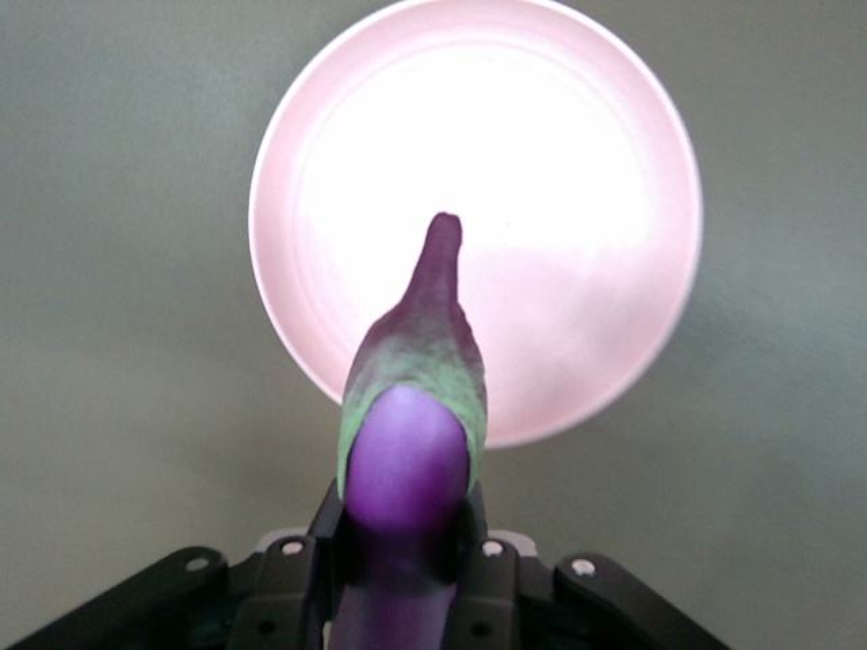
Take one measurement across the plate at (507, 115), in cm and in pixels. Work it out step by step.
Physical span ≈ 20.1 cm
Edge pixels: (262, 146), (692, 276)
Span in the image = sqrt((692 - 262)^2 + (276 - 146)^2) = 449 px
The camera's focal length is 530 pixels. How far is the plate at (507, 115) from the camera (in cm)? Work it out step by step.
Distance = focal length * physical span / span in the image = 530 * 20.1 / 449 = 23.7 cm
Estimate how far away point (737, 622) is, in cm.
30.3
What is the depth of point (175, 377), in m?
0.281
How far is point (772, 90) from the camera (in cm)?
23.9
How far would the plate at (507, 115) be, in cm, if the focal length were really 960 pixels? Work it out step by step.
Distance = focal length * physical span / span in the image = 960 * 20.1 / 449 = 43.0 cm
